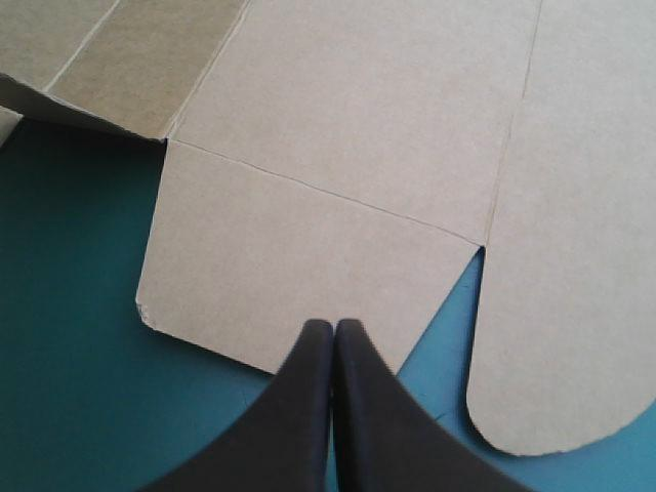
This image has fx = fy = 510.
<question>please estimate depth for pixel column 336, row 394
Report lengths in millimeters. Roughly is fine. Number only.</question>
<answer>99</answer>
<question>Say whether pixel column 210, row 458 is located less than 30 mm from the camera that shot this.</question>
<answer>no</answer>
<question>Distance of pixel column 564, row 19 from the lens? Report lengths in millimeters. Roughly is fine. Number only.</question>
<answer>333</answer>
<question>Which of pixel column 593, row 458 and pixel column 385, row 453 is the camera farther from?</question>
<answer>pixel column 593, row 458</answer>
